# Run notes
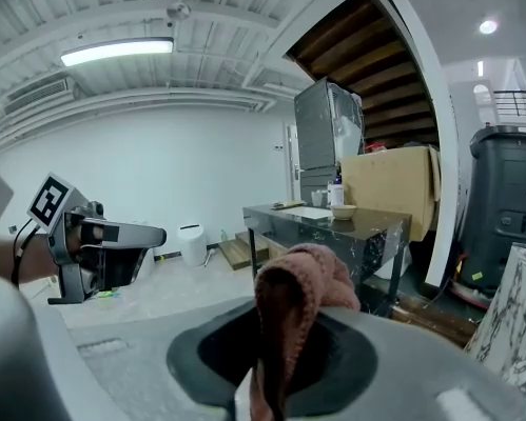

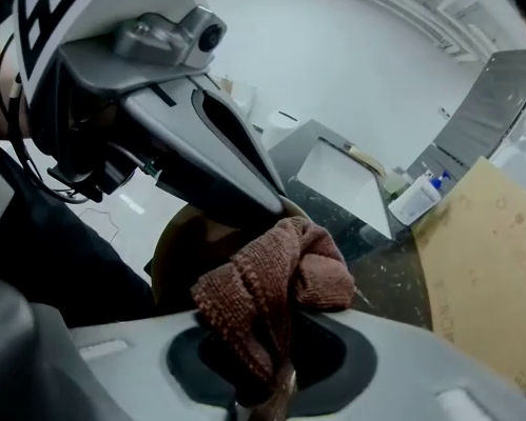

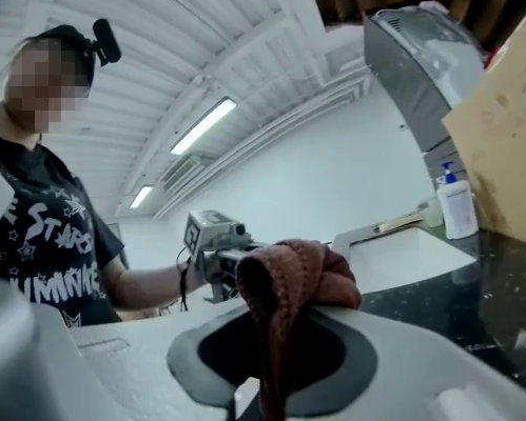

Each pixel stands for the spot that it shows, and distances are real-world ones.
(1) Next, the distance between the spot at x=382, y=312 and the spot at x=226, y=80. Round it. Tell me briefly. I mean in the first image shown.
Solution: roughly 3.5 meters
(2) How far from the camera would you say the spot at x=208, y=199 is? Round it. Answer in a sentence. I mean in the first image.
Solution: The depth is 2.7 meters.
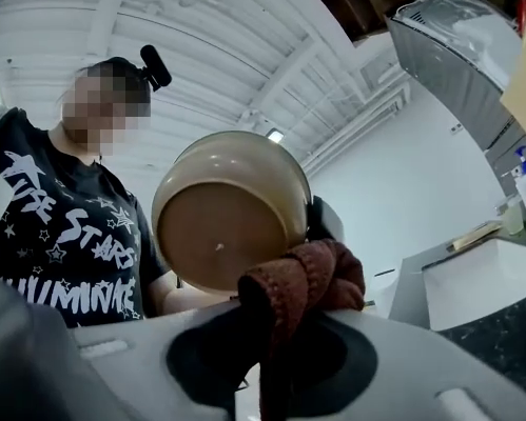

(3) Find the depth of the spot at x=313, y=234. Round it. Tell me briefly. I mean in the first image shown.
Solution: Close to 0.6 meters.
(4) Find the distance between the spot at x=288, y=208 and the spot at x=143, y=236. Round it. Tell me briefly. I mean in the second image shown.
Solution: Just about 1.5 meters.
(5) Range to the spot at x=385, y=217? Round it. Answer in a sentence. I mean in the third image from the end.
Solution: The camera is 0.4 meters from the spot at x=385, y=217.
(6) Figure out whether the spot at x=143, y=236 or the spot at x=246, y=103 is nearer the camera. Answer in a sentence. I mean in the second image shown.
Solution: The nearer one is the spot at x=143, y=236.
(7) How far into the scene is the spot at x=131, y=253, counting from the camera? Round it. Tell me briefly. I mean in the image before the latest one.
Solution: 3.4 meters, roughly.
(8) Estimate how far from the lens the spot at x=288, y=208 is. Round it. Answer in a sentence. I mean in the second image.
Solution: I'd say 0.1 meters.
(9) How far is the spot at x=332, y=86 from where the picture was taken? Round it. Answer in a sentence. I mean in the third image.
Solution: That's 1.9 meters.
